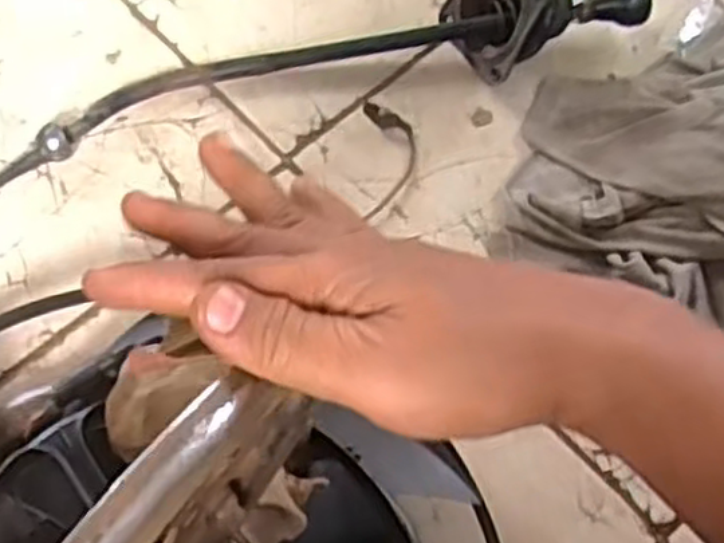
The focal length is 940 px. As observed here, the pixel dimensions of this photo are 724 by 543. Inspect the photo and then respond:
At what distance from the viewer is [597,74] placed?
841mm

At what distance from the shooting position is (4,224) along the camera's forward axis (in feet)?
2.424

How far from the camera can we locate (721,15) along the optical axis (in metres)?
0.847

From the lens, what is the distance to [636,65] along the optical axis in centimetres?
84.6

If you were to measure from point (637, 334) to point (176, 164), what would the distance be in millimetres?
568

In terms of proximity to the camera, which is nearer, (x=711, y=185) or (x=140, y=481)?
(x=140, y=481)

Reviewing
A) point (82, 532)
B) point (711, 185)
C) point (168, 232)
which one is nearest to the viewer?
point (82, 532)

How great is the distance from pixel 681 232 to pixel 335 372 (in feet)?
1.840

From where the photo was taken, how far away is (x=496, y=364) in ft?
0.886

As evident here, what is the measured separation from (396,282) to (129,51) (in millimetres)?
600

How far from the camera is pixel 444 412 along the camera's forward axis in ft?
0.890

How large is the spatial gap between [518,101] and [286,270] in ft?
1.891

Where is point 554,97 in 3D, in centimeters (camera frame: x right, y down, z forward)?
(16.2, -14.9, 82.4)

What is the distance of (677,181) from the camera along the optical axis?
769 mm

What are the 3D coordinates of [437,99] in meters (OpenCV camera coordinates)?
(0.063, -0.147, 0.816)

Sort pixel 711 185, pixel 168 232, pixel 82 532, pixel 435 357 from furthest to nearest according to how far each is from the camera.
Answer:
pixel 711 185
pixel 168 232
pixel 435 357
pixel 82 532

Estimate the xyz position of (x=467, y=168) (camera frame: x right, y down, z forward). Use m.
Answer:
(0.086, -0.086, 0.800)

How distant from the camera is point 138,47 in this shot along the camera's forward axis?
0.806 m

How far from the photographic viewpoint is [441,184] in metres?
0.792

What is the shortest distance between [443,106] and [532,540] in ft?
1.178

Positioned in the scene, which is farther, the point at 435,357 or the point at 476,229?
the point at 476,229

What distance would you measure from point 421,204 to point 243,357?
1.703 ft
